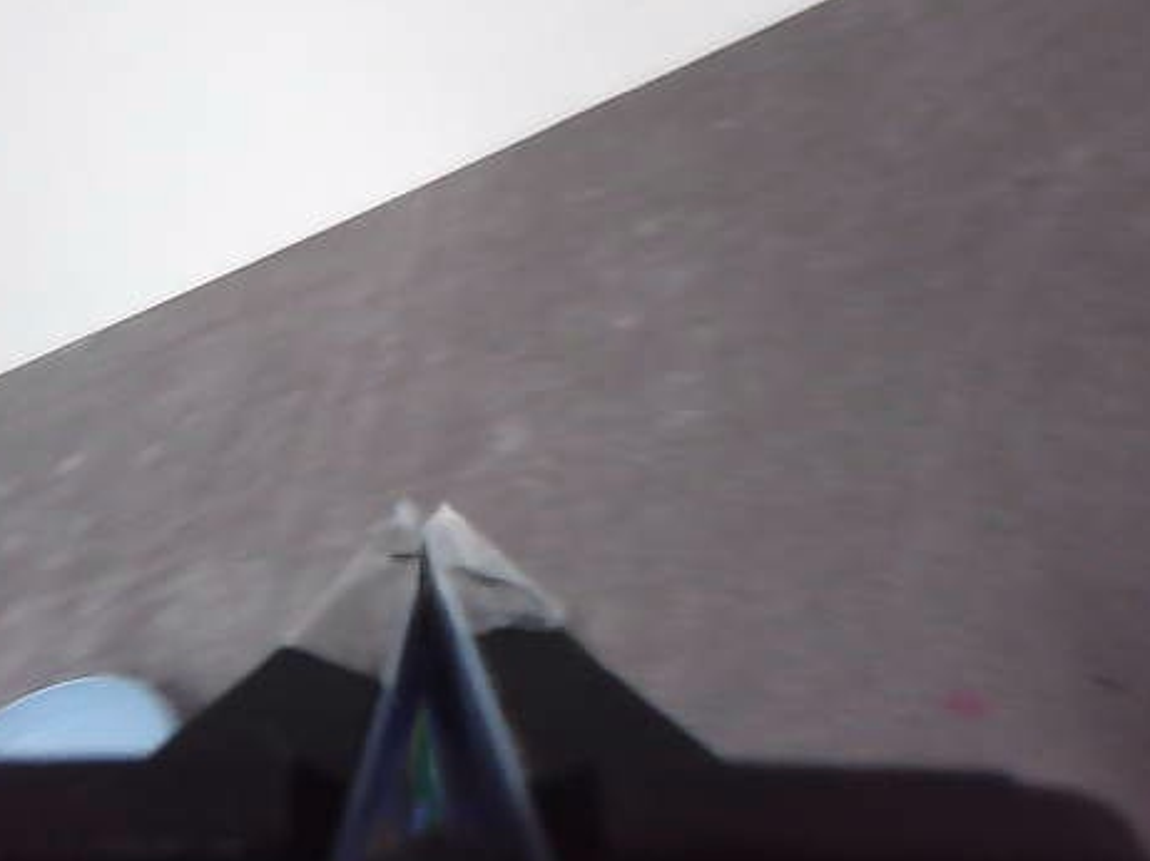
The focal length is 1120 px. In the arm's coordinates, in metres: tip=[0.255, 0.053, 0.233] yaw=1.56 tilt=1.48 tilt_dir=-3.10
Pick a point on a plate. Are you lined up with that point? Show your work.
Plate: pixel (56, 725)
Spot straight below the gripper: below the image
Offset right in the image ≈ -0.281 m
Offset up in the image ≈ 0.258 m
Image right, in the arm's axes = (cos(yaw), sin(yaw)) = (cos(1.56), sin(1.56)) = (0.011, 1.000)
Image up, in the arm's axes = (-sin(yaw), cos(yaw)) = (-1.000, 0.011)
Move = offset right × image right + offset up × image up = -0.281 × (0.011, 1.000) + 0.258 × (-1.000, 0.011) = (-0.261, -0.278) m
Goal = tip + move = (0.255, 0.053) + (-0.261, -0.278) = (-0.006, -0.225) m
Distance to move = √((-0.261)² + (-0.278)²) = 0.381 m
Lined up (within 0.02 m)? 0.381 ≥ 0.02, so no
